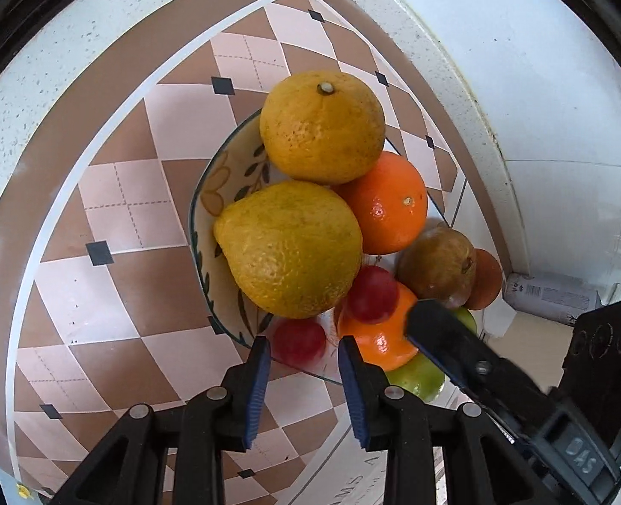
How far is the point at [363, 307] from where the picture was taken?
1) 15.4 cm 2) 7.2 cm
1) 15.4 cm

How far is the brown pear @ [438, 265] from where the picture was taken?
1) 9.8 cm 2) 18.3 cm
2) 18.3 cm

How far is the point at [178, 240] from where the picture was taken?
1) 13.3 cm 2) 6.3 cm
1) 13.3 cm

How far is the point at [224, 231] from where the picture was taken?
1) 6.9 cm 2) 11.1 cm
2) 11.1 cm

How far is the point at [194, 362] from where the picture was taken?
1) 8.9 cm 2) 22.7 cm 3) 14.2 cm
3) 14.2 cm

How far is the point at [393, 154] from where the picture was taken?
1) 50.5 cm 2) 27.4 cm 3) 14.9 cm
3) 14.9 cm

